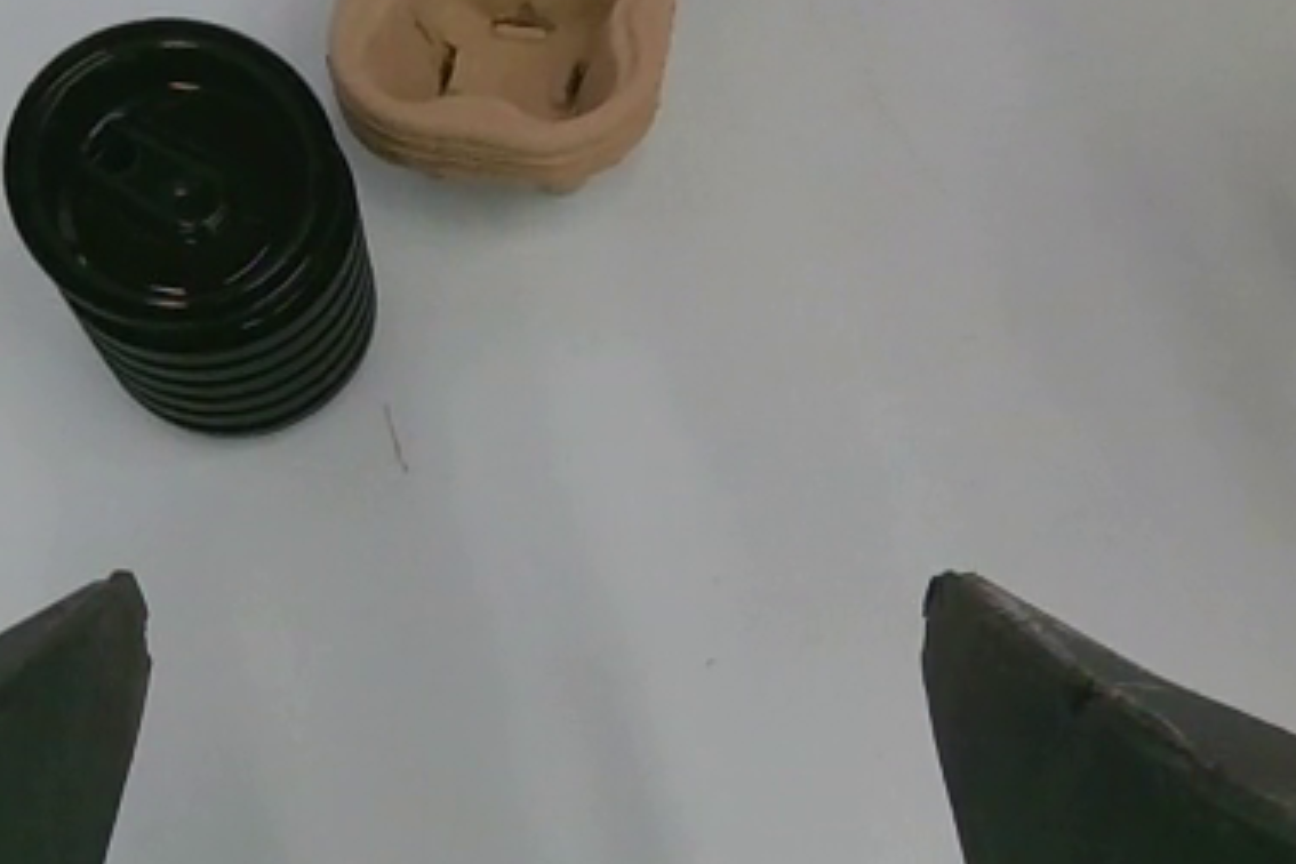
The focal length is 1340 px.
<question>If a divider were set up midway between the brown cardboard cup carrier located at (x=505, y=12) and the taller black cup, which compartment would the taller black cup end up in, from the camera's view: left or right?</question>
<answer>Left</answer>
<question>Should the operator aim the camera further left or right to push the taller black cup out of the frame sooner?</question>
<answer>Right</answer>
<question>Suppose the gripper picks items starting from the bottom of the frame and working up. Which of the taller black cup or the brown cardboard cup carrier does it pick second?</question>
<answer>The brown cardboard cup carrier</answer>
